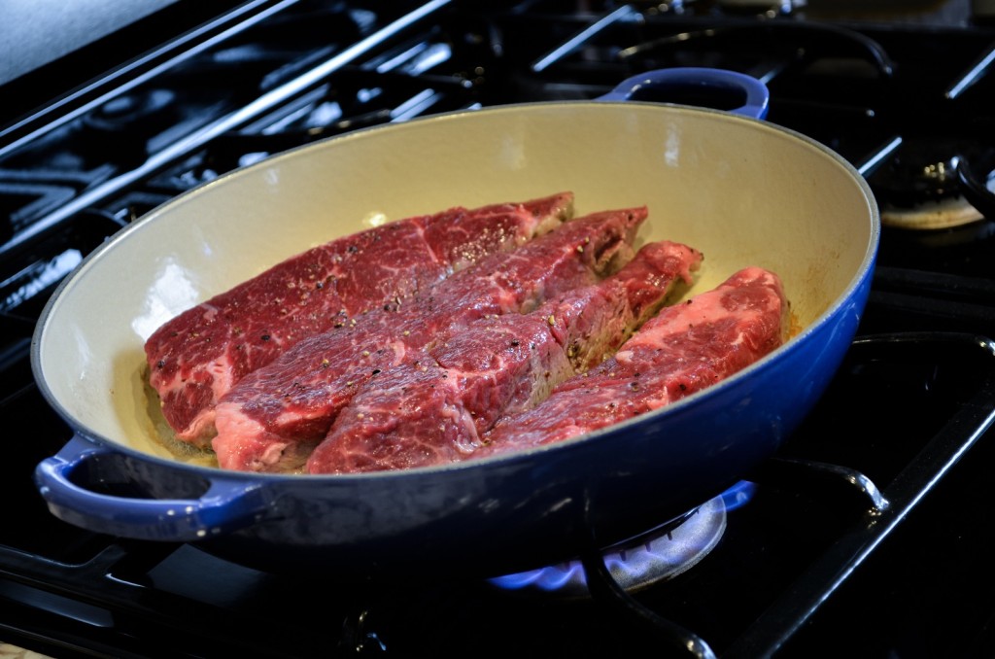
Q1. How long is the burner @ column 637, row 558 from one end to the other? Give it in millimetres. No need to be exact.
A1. Approx. 80 mm.

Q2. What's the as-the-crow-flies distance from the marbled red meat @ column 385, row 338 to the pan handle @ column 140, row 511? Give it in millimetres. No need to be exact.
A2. Approx. 193 mm.

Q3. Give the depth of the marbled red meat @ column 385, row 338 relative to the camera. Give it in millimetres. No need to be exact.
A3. Approx. 670 mm.

